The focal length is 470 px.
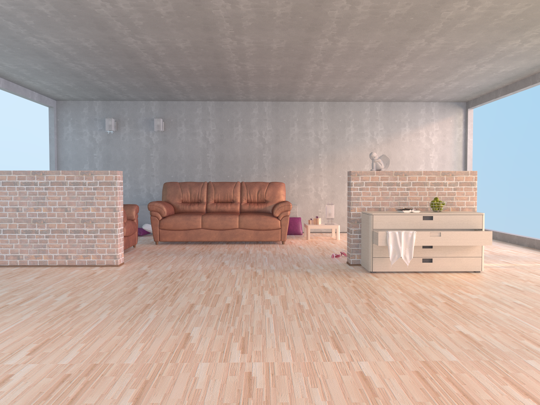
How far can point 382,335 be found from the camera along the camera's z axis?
279 cm

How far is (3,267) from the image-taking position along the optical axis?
5122 mm

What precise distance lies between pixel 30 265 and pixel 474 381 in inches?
183

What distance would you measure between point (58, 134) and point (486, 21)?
735 cm

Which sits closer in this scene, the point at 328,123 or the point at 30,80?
the point at 30,80

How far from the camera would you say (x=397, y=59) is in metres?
5.86

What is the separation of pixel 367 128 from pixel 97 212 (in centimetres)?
544

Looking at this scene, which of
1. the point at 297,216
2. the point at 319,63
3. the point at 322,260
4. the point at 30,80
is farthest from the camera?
the point at 297,216

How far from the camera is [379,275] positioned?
4.67 m

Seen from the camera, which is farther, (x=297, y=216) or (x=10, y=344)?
(x=297, y=216)

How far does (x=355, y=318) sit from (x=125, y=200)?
6.56 metres

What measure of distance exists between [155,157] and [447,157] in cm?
551

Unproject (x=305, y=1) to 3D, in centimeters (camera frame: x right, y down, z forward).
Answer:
(31, -172, 402)

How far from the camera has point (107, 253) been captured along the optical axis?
5.15 m

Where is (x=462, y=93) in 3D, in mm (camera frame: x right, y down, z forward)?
(3287, -1862, 7997)

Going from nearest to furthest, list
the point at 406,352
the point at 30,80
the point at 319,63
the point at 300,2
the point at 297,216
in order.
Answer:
the point at 406,352 → the point at 300,2 → the point at 319,63 → the point at 30,80 → the point at 297,216

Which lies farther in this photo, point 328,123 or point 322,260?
point 328,123

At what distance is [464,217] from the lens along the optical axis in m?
4.75

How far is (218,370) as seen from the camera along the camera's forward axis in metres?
2.25

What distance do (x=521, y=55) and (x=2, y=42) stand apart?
601 cm

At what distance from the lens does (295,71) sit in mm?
6485

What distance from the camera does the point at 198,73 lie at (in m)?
6.58

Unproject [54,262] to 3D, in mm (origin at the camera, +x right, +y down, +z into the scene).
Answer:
(-2372, 657, 5136)
